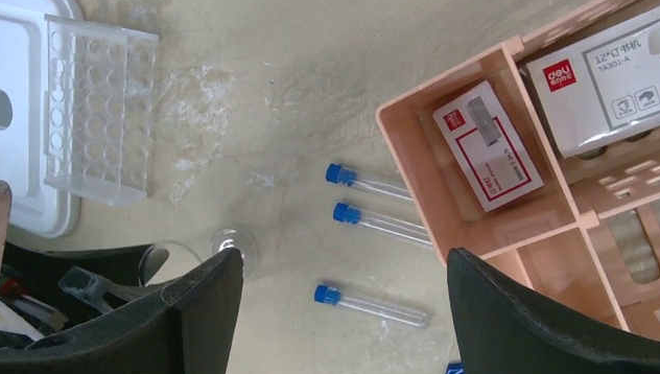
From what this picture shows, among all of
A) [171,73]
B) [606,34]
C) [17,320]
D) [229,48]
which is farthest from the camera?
[171,73]

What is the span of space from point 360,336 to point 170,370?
10.25 inches

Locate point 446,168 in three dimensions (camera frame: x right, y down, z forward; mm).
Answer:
(73, -11, 281)

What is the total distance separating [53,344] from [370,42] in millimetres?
261

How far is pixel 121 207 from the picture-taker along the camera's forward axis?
1.315ft

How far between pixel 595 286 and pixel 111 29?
1.252ft

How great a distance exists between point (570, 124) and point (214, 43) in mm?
247

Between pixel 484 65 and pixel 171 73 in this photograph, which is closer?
pixel 484 65

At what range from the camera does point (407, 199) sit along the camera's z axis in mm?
303

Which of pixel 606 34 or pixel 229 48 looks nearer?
pixel 606 34

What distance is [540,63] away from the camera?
0.226m

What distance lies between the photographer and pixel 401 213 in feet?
1.004

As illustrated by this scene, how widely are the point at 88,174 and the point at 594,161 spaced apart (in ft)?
1.293

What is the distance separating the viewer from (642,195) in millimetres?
179

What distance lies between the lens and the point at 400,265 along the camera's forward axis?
312mm

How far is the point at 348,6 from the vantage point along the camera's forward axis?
30.0 cm

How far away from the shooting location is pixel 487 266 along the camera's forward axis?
0.391ft

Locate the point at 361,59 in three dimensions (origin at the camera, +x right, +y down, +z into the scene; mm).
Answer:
(21, -84, 302)

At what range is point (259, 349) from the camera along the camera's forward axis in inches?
14.49

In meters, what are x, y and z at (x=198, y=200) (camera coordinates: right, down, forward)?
(-0.104, 0.011, 0.368)

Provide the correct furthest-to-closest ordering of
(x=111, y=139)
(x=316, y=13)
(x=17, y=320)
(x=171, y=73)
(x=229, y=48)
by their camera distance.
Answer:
1. (x=111, y=139)
2. (x=171, y=73)
3. (x=229, y=48)
4. (x=316, y=13)
5. (x=17, y=320)

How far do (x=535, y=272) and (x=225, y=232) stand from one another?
0.229 m

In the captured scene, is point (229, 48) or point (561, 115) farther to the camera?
point (229, 48)
